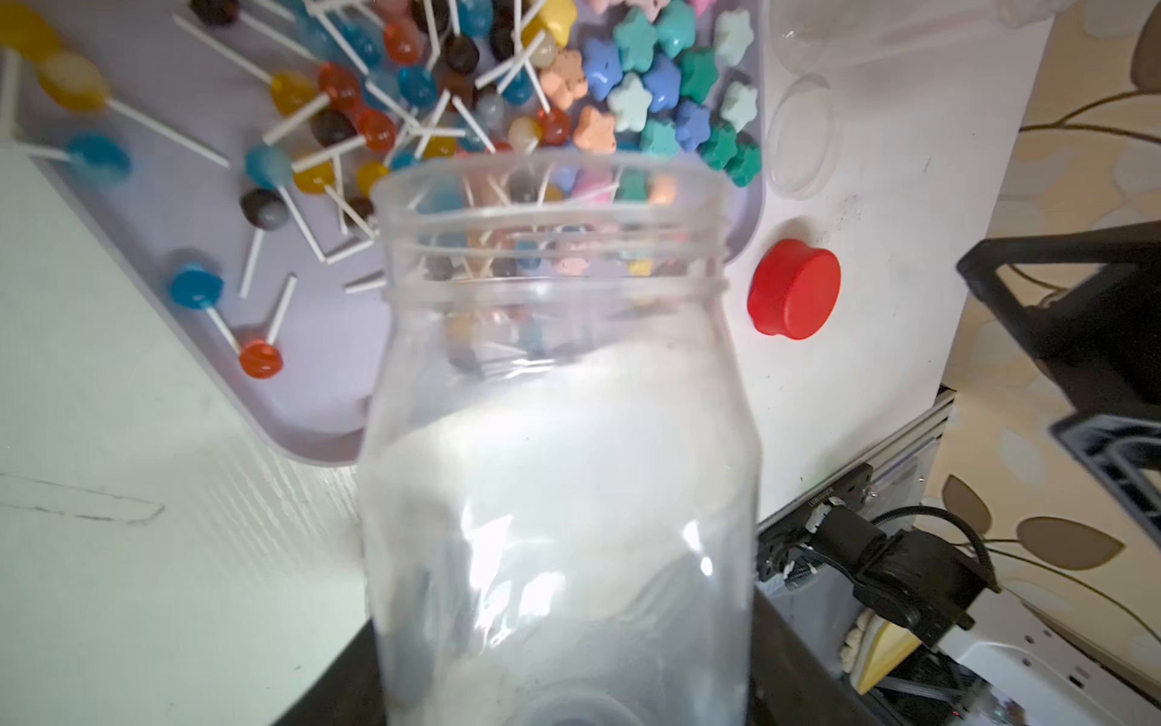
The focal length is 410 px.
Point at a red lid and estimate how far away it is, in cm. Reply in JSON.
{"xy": [796, 283], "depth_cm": 28.9}
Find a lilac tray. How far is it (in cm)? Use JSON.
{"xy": [167, 220], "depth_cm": 14.7}
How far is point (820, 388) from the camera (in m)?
0.41
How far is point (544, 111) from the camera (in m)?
0.19
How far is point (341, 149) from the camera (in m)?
0.16
